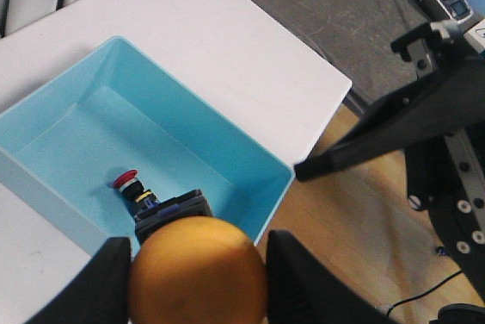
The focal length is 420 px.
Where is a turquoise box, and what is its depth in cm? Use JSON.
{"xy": [113, 115], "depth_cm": 62.8}
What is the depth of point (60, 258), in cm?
50.0
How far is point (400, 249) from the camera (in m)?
1.804
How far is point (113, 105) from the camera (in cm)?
63.7
